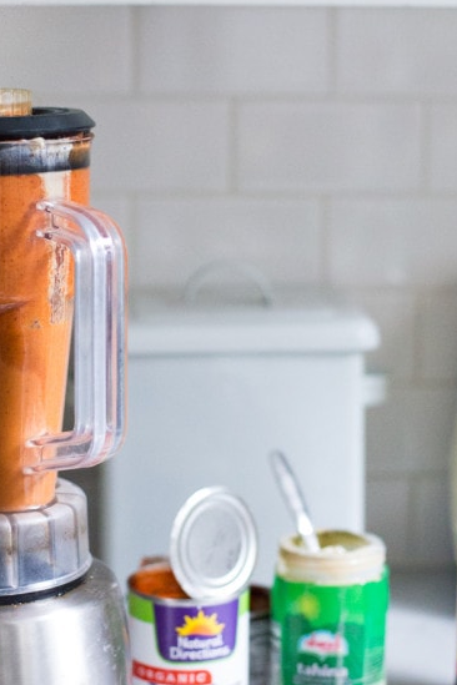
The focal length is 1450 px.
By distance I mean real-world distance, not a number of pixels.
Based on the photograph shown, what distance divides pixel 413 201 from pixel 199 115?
202mm

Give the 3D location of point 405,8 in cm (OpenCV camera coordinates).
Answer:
(15, -28, 124)

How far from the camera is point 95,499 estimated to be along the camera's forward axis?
1222 millimetres

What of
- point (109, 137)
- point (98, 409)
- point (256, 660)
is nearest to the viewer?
point (98, 409)

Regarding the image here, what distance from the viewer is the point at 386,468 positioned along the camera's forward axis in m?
1.30

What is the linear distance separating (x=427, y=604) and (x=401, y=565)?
0.29 feet

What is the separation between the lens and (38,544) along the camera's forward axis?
79cm

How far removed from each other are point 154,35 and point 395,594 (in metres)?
0.52

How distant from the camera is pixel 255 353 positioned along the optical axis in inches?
43.4

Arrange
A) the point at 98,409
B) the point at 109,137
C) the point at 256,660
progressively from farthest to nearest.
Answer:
1. the point at 109,137
2. the point at 256,660
3. the point at 98,409

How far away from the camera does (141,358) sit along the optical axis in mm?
1094

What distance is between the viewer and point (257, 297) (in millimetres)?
1232

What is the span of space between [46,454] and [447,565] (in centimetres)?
61

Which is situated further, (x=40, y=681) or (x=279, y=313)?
(x=279, y=313)

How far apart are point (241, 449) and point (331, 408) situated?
3.0 inches

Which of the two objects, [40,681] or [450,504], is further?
[450,504]

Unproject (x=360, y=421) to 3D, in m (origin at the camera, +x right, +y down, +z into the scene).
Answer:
(0.10, 0.06, 1.13)

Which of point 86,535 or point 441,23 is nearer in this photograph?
point 86,535

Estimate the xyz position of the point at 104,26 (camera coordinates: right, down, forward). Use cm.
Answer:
(-10, -26, 120)

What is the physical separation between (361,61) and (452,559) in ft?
1.48

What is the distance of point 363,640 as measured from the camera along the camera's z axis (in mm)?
932

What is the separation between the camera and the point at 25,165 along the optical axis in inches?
29.5

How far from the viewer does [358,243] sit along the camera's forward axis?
4.14 ft
